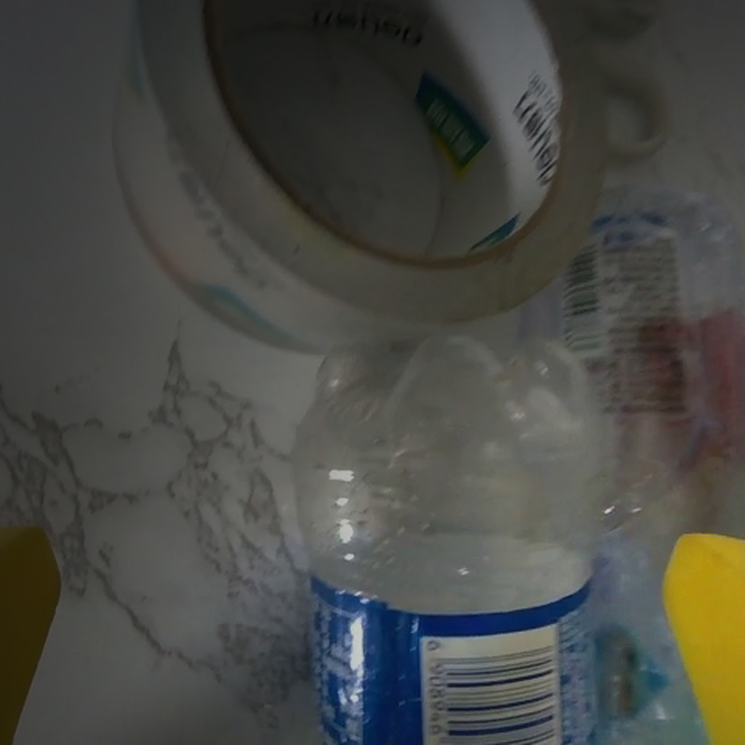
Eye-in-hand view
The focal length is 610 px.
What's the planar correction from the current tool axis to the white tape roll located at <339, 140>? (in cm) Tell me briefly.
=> Roughly 0.6 cm to the left and 4.6 cm up.
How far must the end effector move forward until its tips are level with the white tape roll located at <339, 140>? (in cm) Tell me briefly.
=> Roughly 10.1 cm ahead of the tips.
